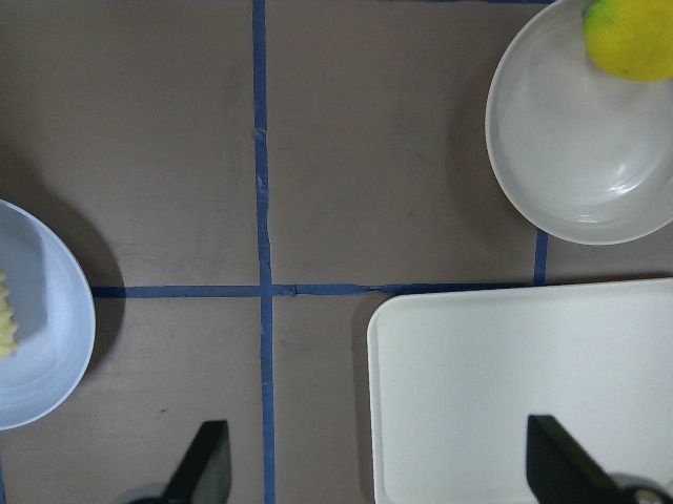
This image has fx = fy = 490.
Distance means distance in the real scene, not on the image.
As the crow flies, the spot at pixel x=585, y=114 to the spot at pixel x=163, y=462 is 47.5 centimetres.
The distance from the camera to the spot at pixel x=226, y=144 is 40.0 centimetres.
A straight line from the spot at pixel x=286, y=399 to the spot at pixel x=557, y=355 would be 24.6 centimetres long.
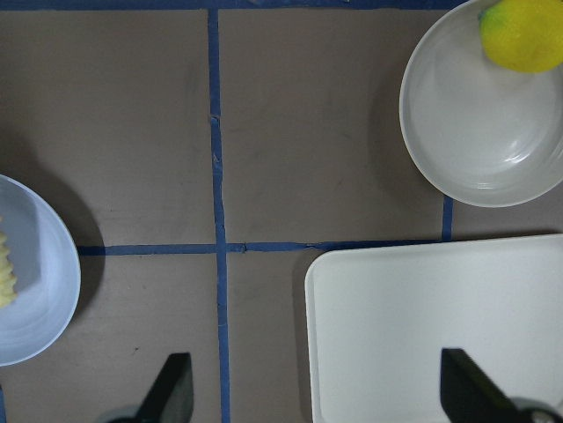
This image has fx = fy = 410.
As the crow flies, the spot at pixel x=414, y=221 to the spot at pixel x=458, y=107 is 12.3 centimetres.
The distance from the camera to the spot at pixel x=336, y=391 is 45.4 centimetres.
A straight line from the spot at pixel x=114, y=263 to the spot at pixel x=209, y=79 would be 21.1 centimetres long.
